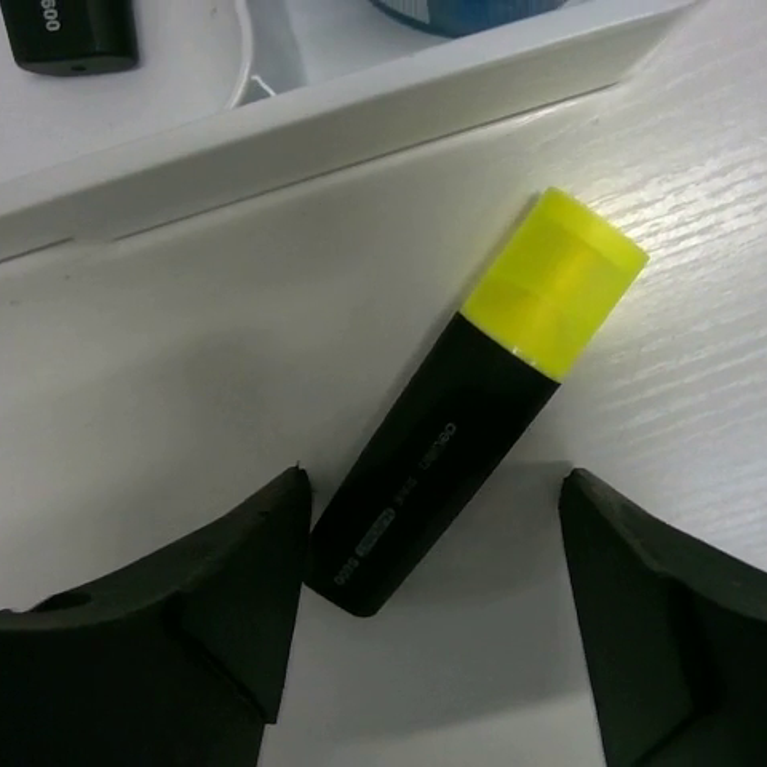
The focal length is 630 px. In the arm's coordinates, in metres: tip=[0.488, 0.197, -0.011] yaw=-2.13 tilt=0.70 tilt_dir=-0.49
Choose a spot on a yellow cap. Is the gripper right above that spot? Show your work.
Yellow cap: pixel (566, 267)
Spot straight below the gripper: (436, 482)
Gap right in the image ≈ 0.027 m
Gap up in the image ≈ 0.049 m
Image right, in the arm's axes = (cos(yaw), sin(yaw)) = (cos(-2.13), sin(-2.13)) = (-0.531, -0.848)
Image up, in the arm's axes = (-sin(yaw), cos(yaw)) = (0.848, -0.531)
Move = gap right × image right + gap up × image up = 0.027 × (-0.531, -0.848) + 0.049 × (0.848, -0.531) = (0.027, -0.049) m
Goal = tip + move = (0.488, 0.197) + (0.027, -0.049) = (0.515, 0.148) m
Distance to move = √(0.027² + (-0.049)²) = 0.056 m
Lined up (within 0.02 m)? 0.056 ≥ 0.02, so no
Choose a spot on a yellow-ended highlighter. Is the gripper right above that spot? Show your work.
Yellow-ended highlighter: pixel (505, 352)
Spot straight below the gripper: (436, 482)
Gap right in the image ≈ 0.015 m
Gap up in the image ≈ 0.033 m
Image right, in the arm's axes = (cos(yaw), sin(yaw)) = (cos(-2.13), sin(-2.13)) = (-0.531, -0.848)
Image up, in the arm's axes = (-sin(yaw), cos(yaw)) = (0.848, -0.531)
Move = gap right × image right + gap up × image up = 0.015 × (-0.531, -0.848) + 0.033 × (0.848, -0.531) = (0.020, -0.030) m
Goal = tip + move = (0.488, 0.197) + (0.020, -0.030) = (0.508, 0.167) m
Distance to move = √(0.020² + (-0.030)²) = 0.036 m
Lined up (within 0.02 m)? 0.036 ≥ 0.02, so no
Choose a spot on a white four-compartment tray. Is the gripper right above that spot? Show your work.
White four-compartment tray: pixel (261, 83)
Spot straight below the gripper: (436, 482)
Gap right in the image ≈ -0.036 m
Gap up in the image ≈ 0.087 m
Image right, in the arm's axes = (cos(yaw), sin(yaw)) = (cos(-2.13), sin(-2.13)) = (-0.531, -0.848)
Image up, in the arm's axes = (-sin(yaw), cos(yaw)) = (0.848, -0.531)
Move = gap right × image right + gap up × image up = -0.036 × (-0.531, -0.848) + 0.087 × (0.848, -0.531) = (0.093, -0.016) m
Goal = tip + move = (0.488, 0.197) + (0.093, -0.016) = (0.581, 0.181) m
Distance to move = √(0.093² + (-0.016)²) = 0.094 m
Lined up (within 0.02 m)? 0.094 ≥ 0.02, so no
